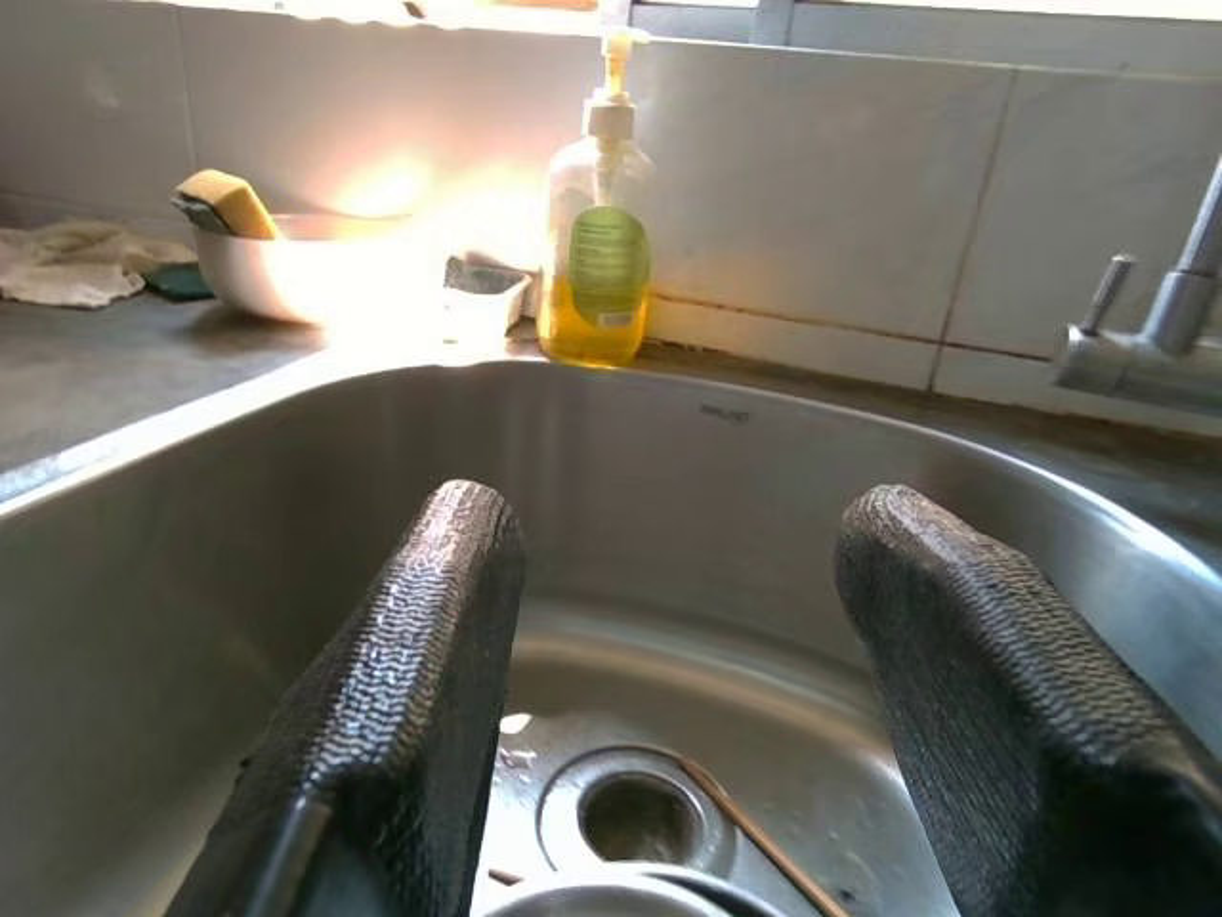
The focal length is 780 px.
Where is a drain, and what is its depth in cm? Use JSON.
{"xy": [634, 816], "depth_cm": 42.7}
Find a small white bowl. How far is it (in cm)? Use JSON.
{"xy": [337, 268], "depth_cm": 49.3}
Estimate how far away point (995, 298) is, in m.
0.458
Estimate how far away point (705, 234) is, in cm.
49.7
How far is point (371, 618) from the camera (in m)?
0.067
